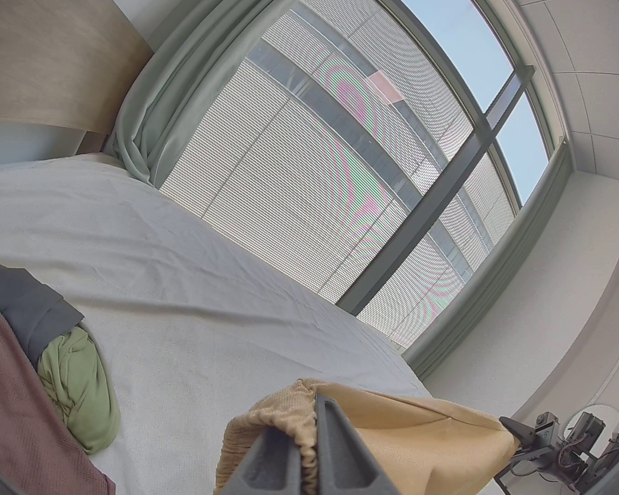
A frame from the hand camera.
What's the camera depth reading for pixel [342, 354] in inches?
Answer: I'd estimate 31.1 inches.
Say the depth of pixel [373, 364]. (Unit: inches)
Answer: Somewhere near 35.5 inches.
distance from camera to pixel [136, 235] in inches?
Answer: Estimated at 20.7 inches.
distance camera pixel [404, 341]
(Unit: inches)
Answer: Roughly 68.6 inches.
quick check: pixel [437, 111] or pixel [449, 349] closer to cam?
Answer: Pixel [437, 111].
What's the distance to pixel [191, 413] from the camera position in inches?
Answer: Approximately 9.9 inches.
